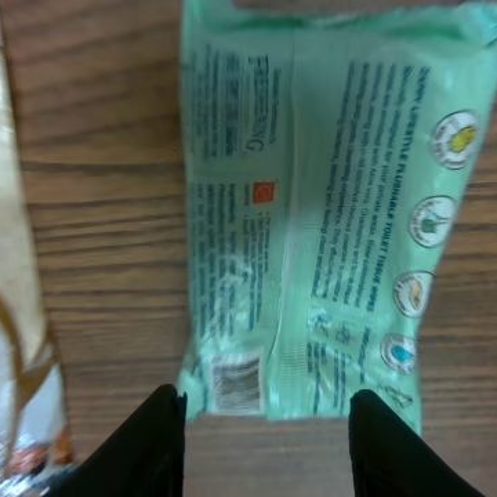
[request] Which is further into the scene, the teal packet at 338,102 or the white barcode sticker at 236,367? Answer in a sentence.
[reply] When the teal packet at 338,102 and the white barcode sticker at 236,367 are compared by camera distance, the farther is the white barcode sticker.
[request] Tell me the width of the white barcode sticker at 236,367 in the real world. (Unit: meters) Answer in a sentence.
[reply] In reality, the white barcode sticker at 236,367 is 0.014 m wide.
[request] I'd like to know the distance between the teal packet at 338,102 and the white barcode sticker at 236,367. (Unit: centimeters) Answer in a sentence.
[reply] The actual distance between the teal packet at 338,102 and the white barcode sticker at 236,367 is close to 7.7 cm.
